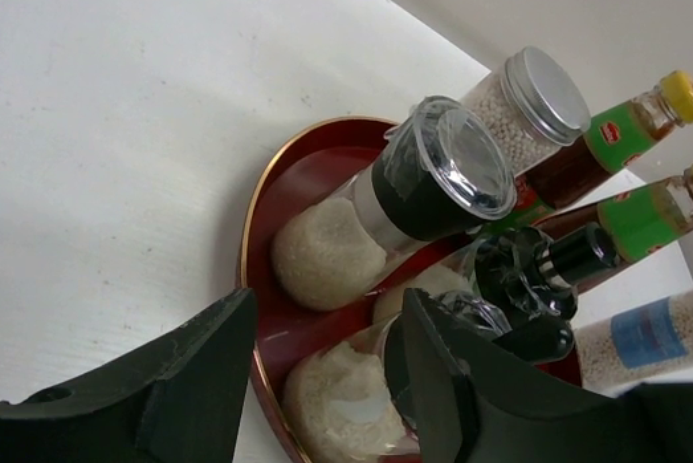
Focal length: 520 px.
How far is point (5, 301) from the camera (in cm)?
21.7
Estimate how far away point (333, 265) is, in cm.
27.3
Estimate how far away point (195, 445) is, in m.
0.096
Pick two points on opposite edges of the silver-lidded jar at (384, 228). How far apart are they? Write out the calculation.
Physical size: about 13.7 cm
Opposite edges: (301, 304), (490, 134)
Size in the image = sqrt((490 - 301)^2 + (304 - 134)^2) = 254 px
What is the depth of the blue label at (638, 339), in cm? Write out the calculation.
Physical size: about 4.7 cm
Opposite edges: (616, 347), (674, 327)
Size in the image = sqrt((674 - 616)^2 + (347 - 327)^2) = 61 px
Depth = focal length * physical size / size in the image = 520 * 4.7 / 61 = 40.1 cm
